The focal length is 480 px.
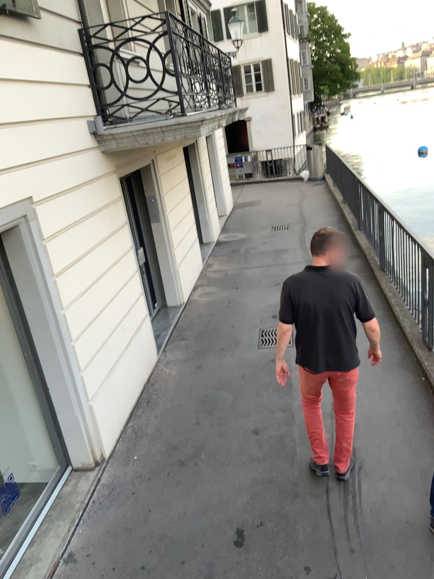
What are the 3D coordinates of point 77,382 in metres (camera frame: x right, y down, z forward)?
(-1.11, 0.74, 3.80)

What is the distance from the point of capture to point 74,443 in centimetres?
394

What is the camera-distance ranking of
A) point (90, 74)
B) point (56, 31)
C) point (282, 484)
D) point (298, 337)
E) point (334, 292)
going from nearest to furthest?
point (334, 292)
point (298, 337)
point (282, 484)
point (56, 31)
point (90, 74)

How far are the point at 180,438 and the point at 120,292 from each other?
60.9 inches

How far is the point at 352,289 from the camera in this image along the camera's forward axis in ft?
9.81

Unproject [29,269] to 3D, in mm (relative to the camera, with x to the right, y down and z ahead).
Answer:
(-1343, -133, 3449)

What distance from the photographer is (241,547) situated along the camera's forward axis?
10.2 ft

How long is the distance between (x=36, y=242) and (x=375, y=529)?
2.96 m

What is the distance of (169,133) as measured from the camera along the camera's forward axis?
4.63 metres

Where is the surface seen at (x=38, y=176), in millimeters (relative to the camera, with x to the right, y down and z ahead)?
(-1286, -798, 3469)

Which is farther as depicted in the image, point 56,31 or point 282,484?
point 56,31

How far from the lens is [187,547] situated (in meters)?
3.16

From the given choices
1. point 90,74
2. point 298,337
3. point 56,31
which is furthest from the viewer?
point 90,74

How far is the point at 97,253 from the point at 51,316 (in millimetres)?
936

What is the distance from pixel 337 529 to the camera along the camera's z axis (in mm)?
3131

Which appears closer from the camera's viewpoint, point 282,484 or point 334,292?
point 334,292

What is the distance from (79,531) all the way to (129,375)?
1679 millimetres

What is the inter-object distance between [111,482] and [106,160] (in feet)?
9.55

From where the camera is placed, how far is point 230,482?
3672 mm

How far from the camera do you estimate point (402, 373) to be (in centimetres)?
477

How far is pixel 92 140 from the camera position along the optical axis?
4473 mm

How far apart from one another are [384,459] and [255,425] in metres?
1.12

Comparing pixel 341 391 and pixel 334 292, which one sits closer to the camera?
pixel 334 292
